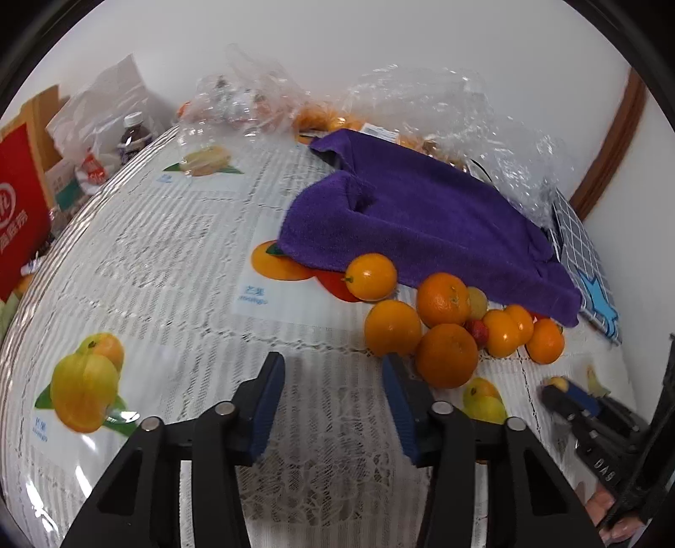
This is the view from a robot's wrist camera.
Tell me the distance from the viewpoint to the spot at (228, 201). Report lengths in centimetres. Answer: ~20.1cm.
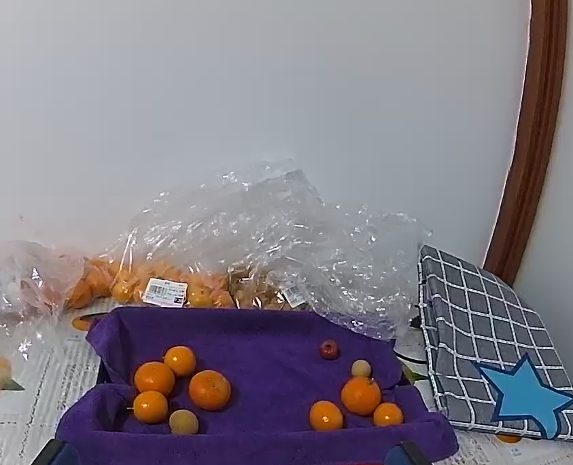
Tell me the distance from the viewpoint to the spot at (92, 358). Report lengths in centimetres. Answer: ~42.7cm.
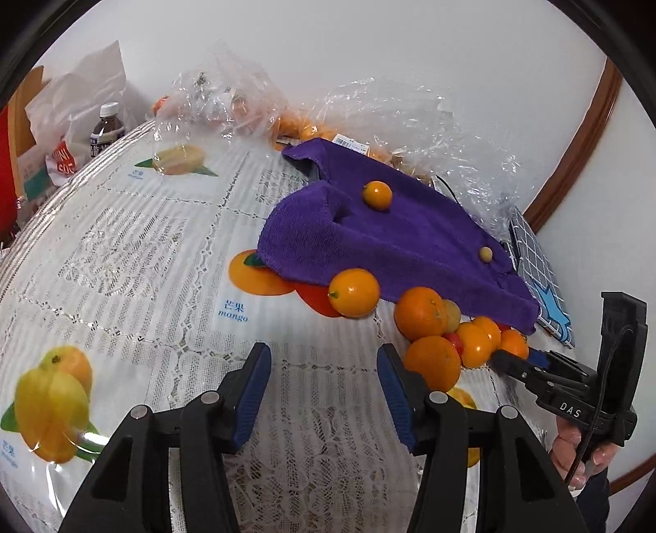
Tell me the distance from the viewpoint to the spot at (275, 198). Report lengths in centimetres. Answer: ~22.4cm.
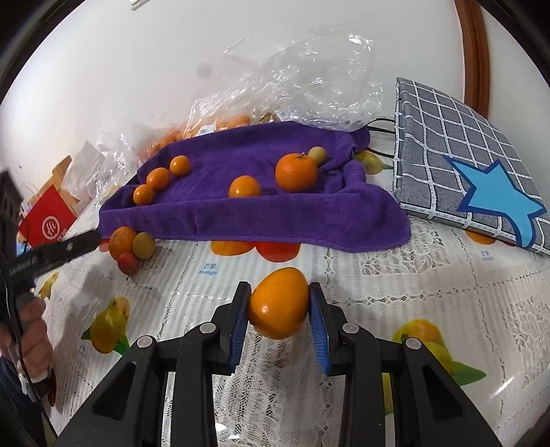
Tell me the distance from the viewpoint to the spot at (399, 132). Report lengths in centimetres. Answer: ~23.6cm.
